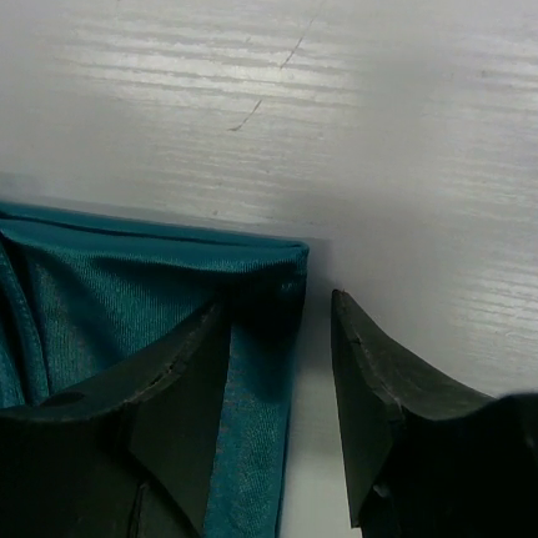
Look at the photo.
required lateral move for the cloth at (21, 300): left
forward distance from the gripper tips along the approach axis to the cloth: 0.9 centimeters
